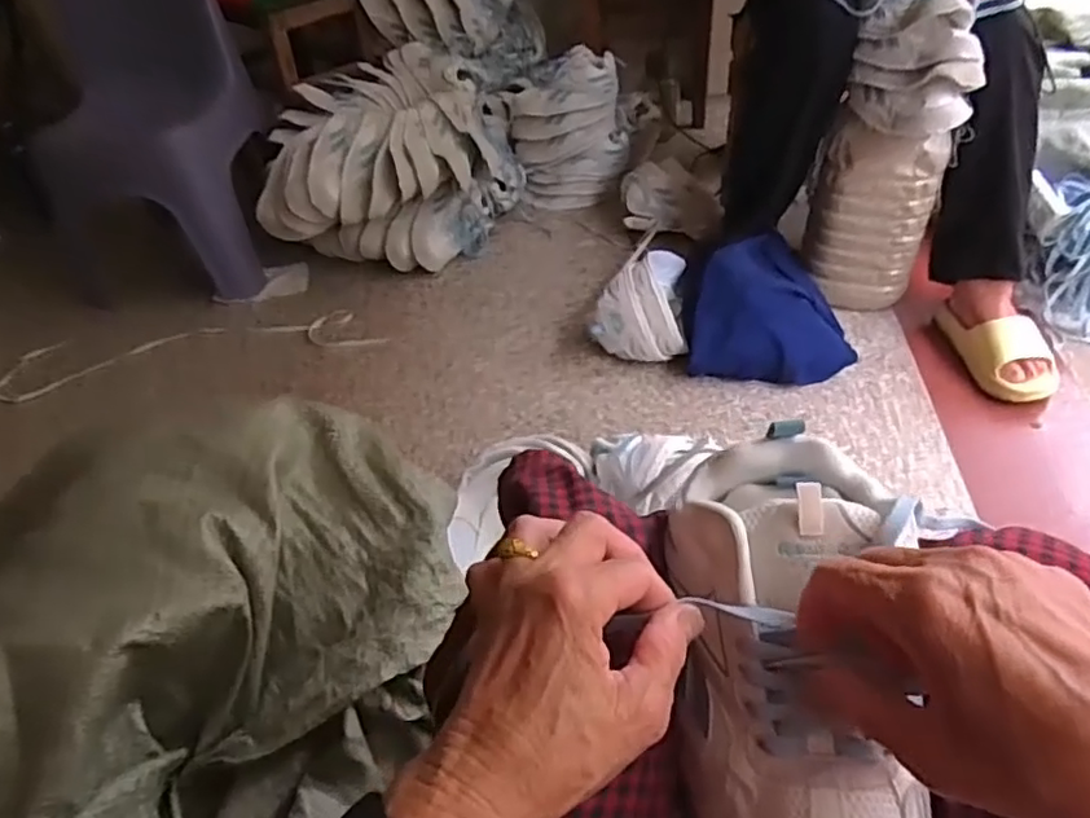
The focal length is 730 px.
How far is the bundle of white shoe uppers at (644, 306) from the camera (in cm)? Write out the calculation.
Opposite edges: (645, 250), (644, 362)
Real size ≈ 18.9 cm
Size in pixels = √((645 − 644)² + (362 − 250)²) = 112 px
Distance from the camera = focal length × real size / size in pixels = 730 × 18.9 / 112 = 123.2 cm
